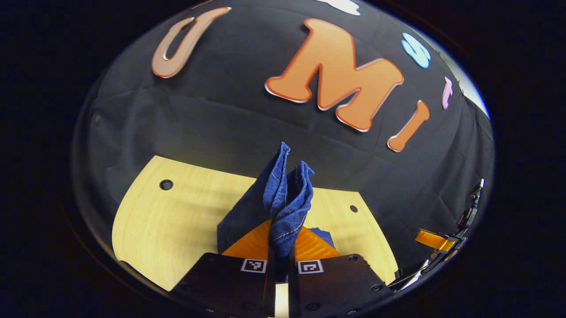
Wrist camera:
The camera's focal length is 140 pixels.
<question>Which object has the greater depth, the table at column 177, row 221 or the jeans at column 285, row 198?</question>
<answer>The table lies farther out.</answer>
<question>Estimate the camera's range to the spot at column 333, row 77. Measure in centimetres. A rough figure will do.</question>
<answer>I'd estimate 27 centimetres.</answer>
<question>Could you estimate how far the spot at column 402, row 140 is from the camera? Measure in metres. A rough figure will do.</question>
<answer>Maybe 0.48 metres.</answer>
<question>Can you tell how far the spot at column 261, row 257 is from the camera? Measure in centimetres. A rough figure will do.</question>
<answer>7 centimetres.</answer>
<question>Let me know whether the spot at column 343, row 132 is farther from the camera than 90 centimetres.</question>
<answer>No</answer>
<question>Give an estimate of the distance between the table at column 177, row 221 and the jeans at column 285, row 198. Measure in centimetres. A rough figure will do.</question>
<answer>approx 42 centimetres</answer>
